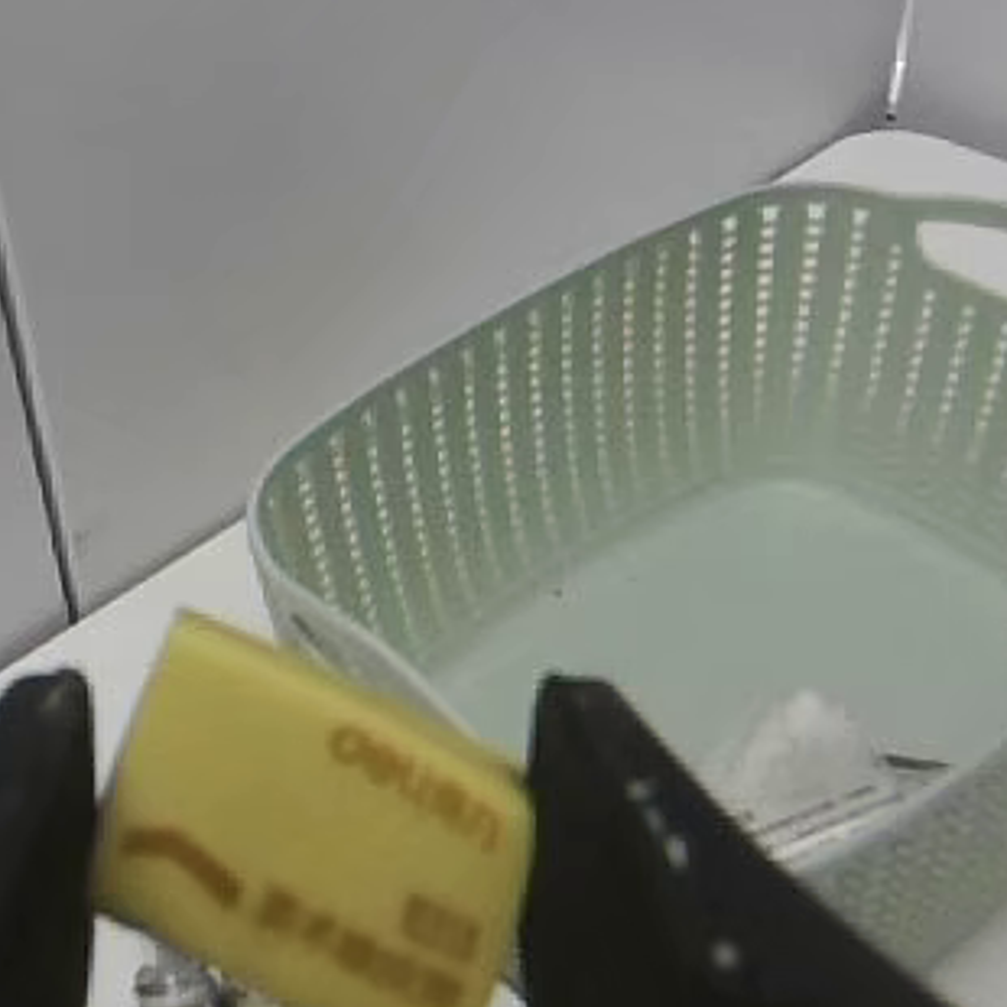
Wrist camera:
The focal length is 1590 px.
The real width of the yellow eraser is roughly 30mm.
